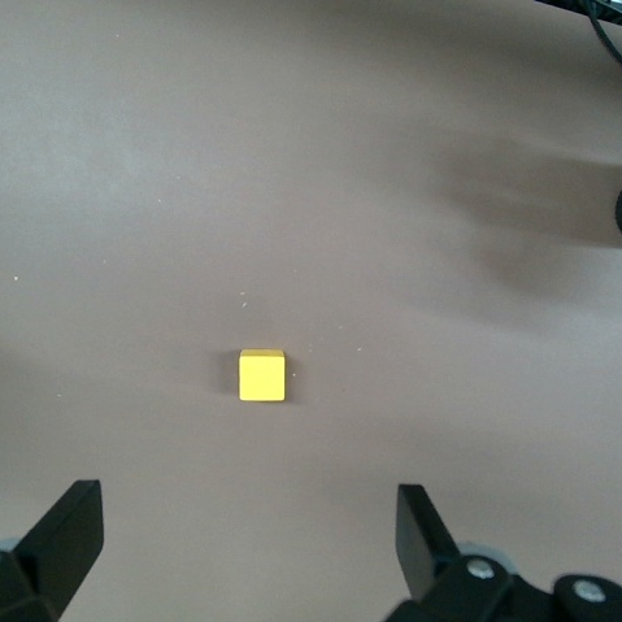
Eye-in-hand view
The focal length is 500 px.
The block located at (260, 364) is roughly 2.0 inches across.
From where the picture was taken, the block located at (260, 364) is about 21.7 inches away.
